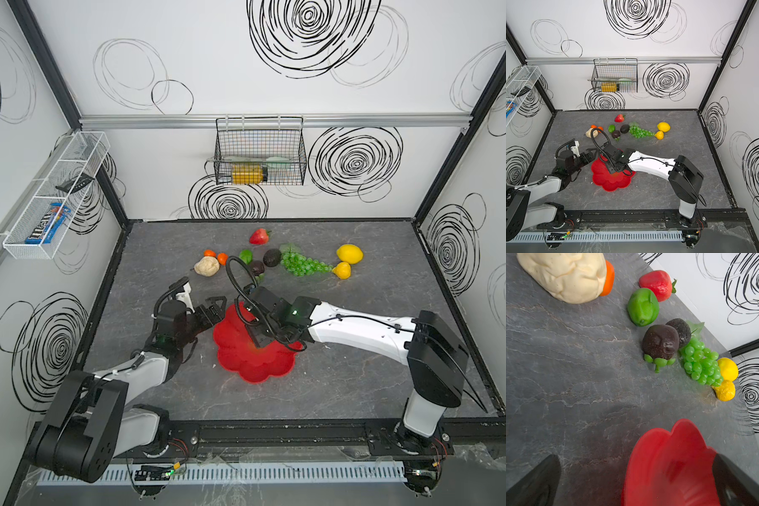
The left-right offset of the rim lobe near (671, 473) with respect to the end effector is 2.0 inches to the right.
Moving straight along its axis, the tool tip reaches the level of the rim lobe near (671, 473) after 3.4 inches.
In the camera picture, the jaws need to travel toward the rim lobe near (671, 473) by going down.
